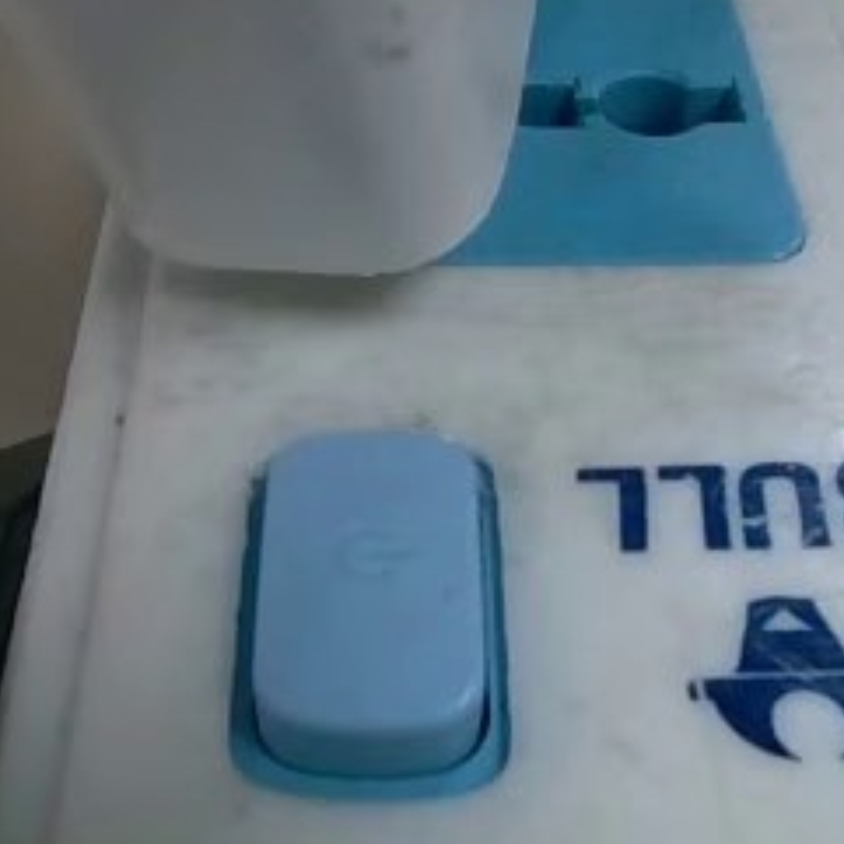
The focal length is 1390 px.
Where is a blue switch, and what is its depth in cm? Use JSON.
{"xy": [369, 674], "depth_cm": 6.2}
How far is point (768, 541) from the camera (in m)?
0.069
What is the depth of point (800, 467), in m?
0.072
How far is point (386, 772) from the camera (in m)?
0.062
